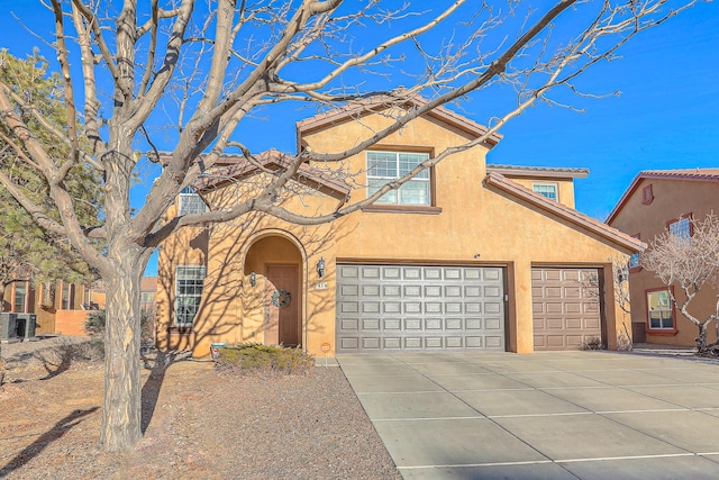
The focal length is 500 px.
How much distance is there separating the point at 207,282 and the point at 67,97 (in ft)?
24.8

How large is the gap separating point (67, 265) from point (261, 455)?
24.6 ft

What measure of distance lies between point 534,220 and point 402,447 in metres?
10.6

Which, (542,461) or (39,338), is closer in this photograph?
(542,461)

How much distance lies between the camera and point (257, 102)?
6.50 metres

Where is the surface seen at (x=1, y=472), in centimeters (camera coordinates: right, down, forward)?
(-343, 223, 483)

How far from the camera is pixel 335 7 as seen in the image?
4.93 m

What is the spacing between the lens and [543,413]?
7086 millimetres

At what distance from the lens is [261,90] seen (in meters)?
5.70

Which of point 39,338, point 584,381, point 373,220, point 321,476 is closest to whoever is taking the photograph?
point 321,476

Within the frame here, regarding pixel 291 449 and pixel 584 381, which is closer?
pixel 291 449

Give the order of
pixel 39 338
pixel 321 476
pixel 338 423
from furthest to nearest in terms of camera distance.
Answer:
1. pixel 39 338
2. pixel 338 423
3. pixel 321 476

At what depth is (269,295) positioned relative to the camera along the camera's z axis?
14.8m

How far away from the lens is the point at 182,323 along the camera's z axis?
1429 centimetres

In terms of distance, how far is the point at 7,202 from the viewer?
9.06 metres

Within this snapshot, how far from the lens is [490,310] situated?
14.6 m

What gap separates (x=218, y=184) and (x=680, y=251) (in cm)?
1323

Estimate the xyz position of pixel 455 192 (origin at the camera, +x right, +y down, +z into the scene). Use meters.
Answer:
(2.76, -1.36, 14.52)

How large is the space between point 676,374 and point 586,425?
17.3ft

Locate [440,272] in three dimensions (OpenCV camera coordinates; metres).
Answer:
(2.34, 0.94, 14.51)

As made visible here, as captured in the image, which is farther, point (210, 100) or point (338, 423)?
point (338, 423)

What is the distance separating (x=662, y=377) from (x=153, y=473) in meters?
9.49

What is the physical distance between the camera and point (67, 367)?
1173cm
